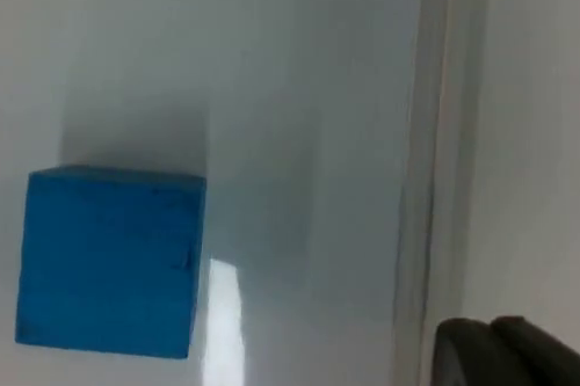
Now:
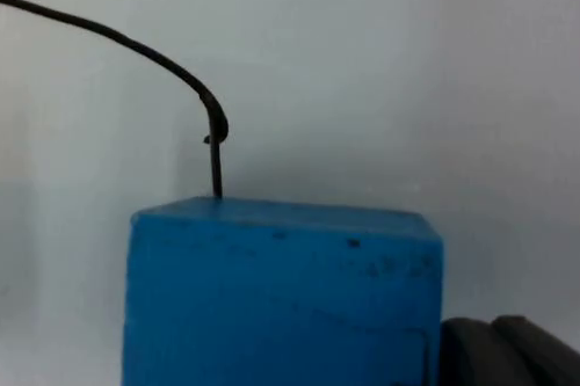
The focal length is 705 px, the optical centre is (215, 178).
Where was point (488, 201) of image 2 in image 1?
[18, 169]
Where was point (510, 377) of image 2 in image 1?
on the gripper
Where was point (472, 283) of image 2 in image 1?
[9, 219]
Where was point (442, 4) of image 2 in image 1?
out of view
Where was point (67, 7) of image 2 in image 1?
out of view
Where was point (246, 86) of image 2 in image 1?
out of view
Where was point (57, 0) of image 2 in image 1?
out of view
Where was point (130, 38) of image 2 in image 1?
out of view
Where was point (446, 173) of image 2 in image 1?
out of view
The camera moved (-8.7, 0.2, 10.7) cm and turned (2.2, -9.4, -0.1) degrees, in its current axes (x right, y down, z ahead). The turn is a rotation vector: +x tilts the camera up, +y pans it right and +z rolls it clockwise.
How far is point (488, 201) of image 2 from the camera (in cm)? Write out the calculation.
In image 1: (18, 169)
Lens distortion: small
With the camera's turn undone = (18, 169) rotated by (-2.2, 9.4, 0.1) degrees = (138, 196)
Shift in x = 138 - 488 = -350 px
Pixels from centre = 138 - 215 = -77 px
Depth = (focal length * move right - pixels from centre * move ahead) / shift = (705 * (-8.7) - (-77) * 10.7) / (-350) = (-6133.5 - (-823.9)) / (-350) = -5309.6 / (-350) = 15.2 cm
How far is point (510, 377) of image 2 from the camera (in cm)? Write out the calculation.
In image 1: it moves with the camera, so can't triangulate
Depth ≈ 9.6 cm
